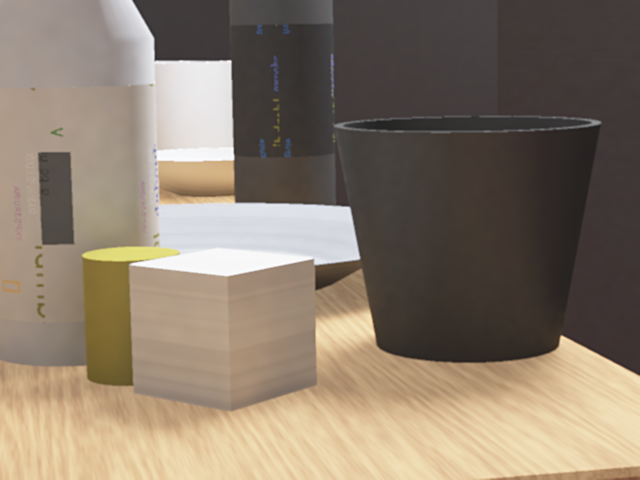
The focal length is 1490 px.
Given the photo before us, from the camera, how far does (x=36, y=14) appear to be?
487 mm

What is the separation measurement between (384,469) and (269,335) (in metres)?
0.083

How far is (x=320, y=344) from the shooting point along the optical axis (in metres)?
0.527

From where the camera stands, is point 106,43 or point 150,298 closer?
point 150,298

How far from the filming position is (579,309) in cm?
144.4

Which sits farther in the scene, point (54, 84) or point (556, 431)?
point (54, 84)

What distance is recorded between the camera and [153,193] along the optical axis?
513 millimetres

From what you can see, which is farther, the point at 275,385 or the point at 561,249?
the point at 561,249

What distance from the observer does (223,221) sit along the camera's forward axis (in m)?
0.769

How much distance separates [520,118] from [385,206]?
0.087 m

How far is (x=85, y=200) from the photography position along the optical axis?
0.492m

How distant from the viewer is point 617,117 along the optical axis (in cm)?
133.4

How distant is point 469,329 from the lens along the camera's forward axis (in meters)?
0.489

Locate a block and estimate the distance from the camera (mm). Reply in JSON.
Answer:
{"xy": [223, 327], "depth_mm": 432}

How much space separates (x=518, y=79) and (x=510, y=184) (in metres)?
1.130

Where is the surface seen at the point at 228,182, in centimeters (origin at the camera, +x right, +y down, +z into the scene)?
(-6.2, -3.9, 100.5)

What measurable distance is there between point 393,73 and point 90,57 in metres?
3.317

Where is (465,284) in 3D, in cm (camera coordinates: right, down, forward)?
(4.7, 1.4, 48.4)
